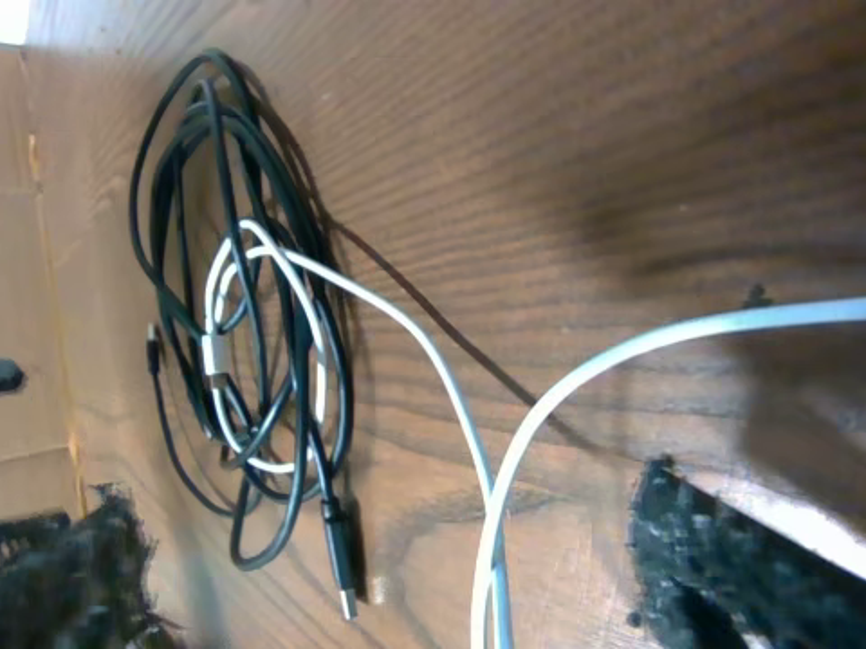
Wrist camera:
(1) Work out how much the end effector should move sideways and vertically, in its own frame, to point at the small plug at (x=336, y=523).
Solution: 1.3 cm left, 8.5 cm down.
